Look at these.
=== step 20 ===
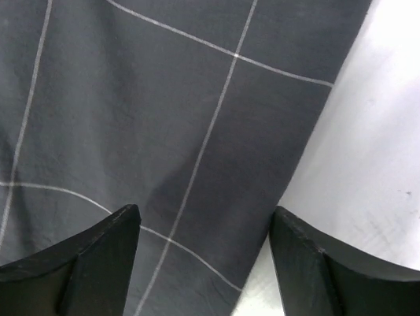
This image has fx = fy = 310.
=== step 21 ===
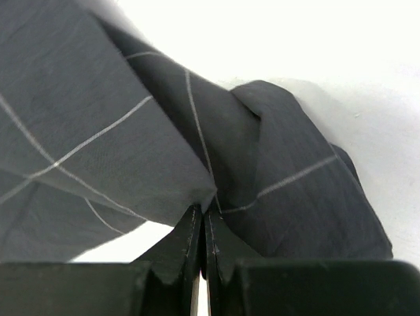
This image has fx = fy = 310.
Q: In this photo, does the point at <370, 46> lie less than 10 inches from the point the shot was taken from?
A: Yes.
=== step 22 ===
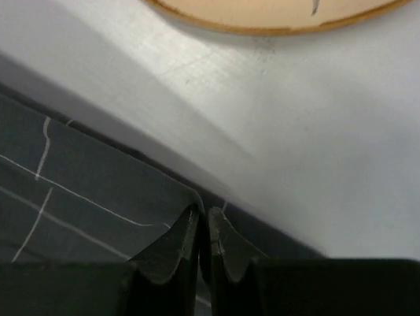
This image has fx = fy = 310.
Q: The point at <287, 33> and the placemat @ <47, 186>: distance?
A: Roughly 6.3 inches.
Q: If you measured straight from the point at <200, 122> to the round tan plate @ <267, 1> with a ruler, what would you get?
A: Roughly 2.7 inches.
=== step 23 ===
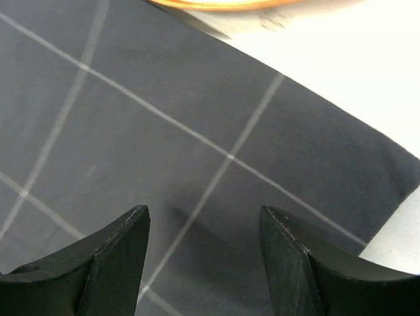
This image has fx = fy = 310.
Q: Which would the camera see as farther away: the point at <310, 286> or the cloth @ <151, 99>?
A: The cloth @ <151, 99>.
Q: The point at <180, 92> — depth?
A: Roughly 6.1 inches.
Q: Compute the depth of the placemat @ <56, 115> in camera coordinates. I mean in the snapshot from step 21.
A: Roughly 6.6 inches.
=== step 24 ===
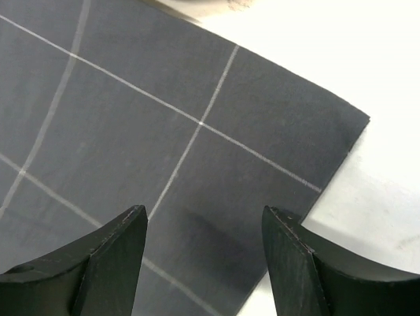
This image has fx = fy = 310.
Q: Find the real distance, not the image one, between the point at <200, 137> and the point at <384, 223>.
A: Roughly 4.1 inches.
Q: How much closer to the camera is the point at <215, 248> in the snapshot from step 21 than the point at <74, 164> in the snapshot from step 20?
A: 2.4 inches.
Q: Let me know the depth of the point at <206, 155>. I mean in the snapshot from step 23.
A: Roughly 6.1 inches.
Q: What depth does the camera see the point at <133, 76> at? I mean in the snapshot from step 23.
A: Roughly 6.4 inches.
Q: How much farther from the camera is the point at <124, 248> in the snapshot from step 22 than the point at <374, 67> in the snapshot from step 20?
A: 2.0 inches.
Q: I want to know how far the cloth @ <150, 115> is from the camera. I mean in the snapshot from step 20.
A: Roughly 5.7 inches.
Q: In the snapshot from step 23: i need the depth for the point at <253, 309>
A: Roughly 6.0 inches.
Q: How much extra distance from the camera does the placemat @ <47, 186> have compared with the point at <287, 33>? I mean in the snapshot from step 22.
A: Roughly 1.4 inches.
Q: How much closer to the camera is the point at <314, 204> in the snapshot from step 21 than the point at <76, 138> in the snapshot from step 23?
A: 0.9 inches.
